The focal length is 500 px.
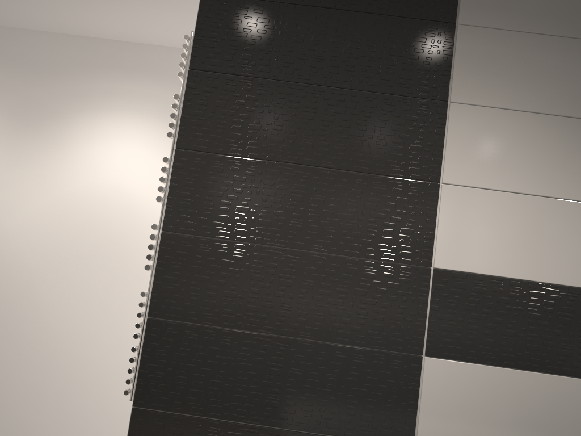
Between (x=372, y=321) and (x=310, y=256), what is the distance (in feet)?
0.93

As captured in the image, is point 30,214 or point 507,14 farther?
point 30,214

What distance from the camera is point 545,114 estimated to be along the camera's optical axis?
1.69 metres

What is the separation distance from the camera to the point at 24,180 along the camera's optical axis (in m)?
2.90

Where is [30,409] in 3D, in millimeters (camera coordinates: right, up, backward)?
(-1417, -1130, -2740)

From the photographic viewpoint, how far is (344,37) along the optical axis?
1.73 m

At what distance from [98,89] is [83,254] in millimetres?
967

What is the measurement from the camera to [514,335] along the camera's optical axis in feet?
5.24

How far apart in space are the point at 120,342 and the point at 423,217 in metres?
1.92

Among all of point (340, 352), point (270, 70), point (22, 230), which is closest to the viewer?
point (340, 352)

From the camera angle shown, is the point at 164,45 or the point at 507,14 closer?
the point at 507,14

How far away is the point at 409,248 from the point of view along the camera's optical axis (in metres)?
1.64

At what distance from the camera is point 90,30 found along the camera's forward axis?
2.91 metres

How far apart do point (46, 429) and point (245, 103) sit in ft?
7.23

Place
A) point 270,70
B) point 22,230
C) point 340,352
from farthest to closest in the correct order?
point 22,230 → point 270,70 → point 340,352

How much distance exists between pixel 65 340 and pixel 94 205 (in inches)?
30.0

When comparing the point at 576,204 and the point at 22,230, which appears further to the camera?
the point at 22,230

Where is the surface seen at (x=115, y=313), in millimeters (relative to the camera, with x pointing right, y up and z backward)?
(-974, -621, -2798)

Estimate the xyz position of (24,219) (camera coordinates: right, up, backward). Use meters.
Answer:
(-1.52, -0.10, -2.87)

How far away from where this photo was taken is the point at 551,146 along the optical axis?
167 cm

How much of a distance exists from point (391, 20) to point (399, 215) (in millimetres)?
676

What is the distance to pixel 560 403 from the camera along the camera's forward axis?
1571 mm

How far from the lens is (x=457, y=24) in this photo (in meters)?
1.74
